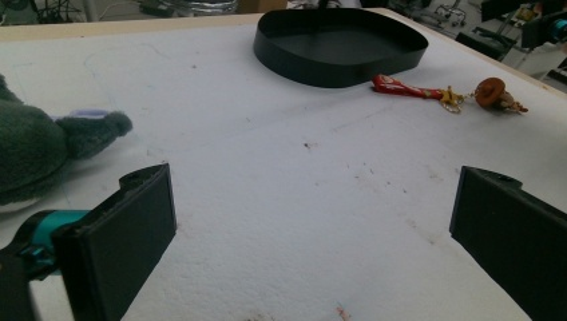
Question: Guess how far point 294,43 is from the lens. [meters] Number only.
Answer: 0.409

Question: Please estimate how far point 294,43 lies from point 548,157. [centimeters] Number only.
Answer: 33.8

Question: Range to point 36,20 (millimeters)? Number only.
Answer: 1217

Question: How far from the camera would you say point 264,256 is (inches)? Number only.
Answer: 6.8

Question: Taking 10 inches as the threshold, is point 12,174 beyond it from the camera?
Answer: no

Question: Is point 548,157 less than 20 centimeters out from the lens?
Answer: no

